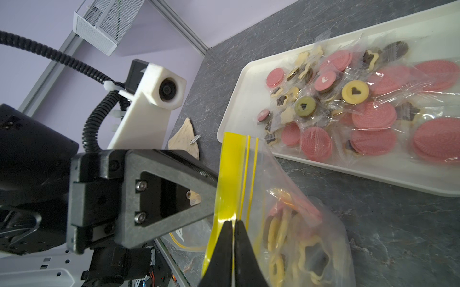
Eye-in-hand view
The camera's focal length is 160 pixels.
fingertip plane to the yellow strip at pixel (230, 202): 0.009m
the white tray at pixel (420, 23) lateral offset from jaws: right: 0.263m
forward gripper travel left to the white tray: 0.207m
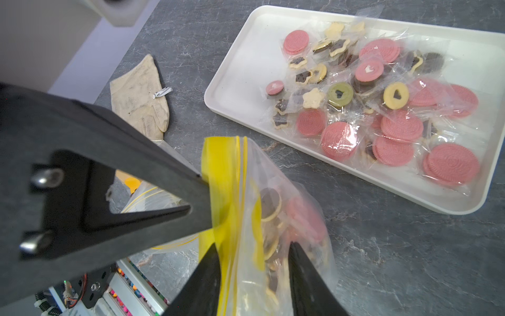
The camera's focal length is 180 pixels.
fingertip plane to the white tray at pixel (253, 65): 0.312m
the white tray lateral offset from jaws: left: 0.004m
